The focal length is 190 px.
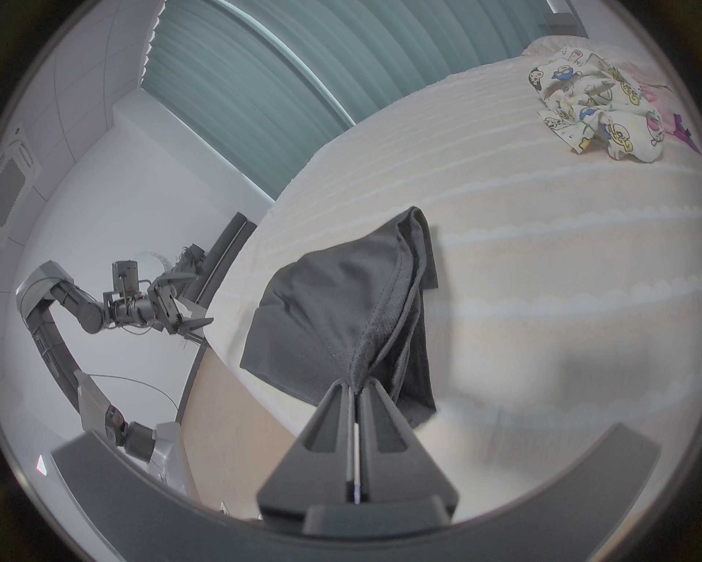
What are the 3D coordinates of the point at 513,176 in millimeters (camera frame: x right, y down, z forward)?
(190, -122, 160)

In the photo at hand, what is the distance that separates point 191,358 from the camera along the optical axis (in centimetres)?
183.5

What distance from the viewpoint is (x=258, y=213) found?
7.548 ft

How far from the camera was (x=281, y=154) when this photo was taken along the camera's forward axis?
171.6 centimetres

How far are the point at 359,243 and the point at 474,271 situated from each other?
13.3cm

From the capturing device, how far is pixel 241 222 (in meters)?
2.077

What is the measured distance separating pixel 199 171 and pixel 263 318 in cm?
258.7

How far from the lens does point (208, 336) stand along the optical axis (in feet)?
1.824

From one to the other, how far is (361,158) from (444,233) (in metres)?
0.449

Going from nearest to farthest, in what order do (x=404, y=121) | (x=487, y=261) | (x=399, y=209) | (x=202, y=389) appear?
(x=487, y=261)
(x=399, y=209)
(x=404, y=121)
(x=202, y=389)

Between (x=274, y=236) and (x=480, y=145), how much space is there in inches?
23.97

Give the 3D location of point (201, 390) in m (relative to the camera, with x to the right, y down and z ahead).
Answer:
(-1.725, 1.256, 1.649)

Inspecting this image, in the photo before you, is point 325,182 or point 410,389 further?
point 325,182

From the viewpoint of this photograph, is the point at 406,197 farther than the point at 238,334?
No

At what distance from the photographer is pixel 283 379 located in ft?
0.633

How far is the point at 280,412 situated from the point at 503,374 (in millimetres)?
238

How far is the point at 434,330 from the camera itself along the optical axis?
5.75 inches

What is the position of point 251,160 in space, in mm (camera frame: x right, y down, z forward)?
(-1159, -1418, 1837)

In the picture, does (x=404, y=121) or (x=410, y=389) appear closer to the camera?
(x=410, y=389)

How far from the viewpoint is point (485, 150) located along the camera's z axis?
206mm

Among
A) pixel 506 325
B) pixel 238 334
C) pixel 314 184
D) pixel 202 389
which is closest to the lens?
pixel 506 325

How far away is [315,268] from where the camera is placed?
0.268 metres

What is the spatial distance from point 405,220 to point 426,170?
0.154 metres
